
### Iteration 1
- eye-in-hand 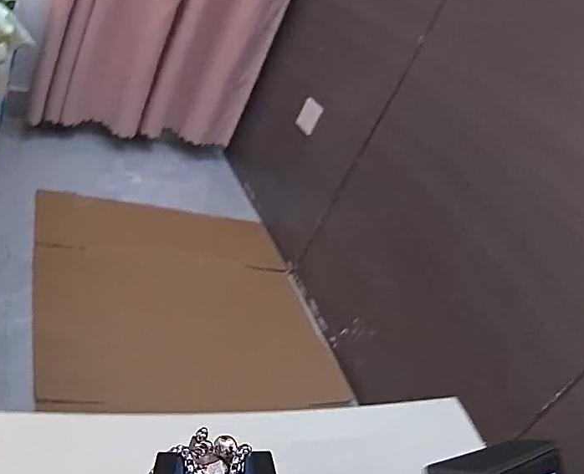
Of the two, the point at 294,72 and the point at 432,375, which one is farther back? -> The point at 294,72.
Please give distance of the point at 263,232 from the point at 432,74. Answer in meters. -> About 0.722 m.

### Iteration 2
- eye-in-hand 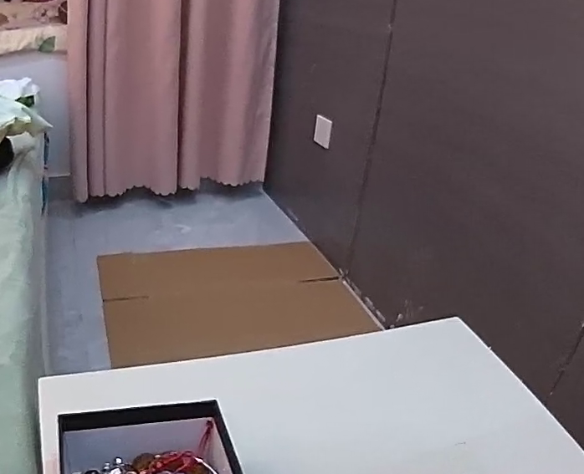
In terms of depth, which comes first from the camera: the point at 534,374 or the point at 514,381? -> The point at 514,381.
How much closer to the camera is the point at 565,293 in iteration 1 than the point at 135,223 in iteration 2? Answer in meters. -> 0.918 m.
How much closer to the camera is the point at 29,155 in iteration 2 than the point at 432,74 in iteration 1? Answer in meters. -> 0.152 m.
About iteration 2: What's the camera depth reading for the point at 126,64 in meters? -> About 1.567 m.
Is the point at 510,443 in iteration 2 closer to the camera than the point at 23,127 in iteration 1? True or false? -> True.
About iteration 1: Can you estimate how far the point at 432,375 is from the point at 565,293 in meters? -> About 0.329 m.
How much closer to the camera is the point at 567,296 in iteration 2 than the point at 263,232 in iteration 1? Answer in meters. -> 0.772 m.
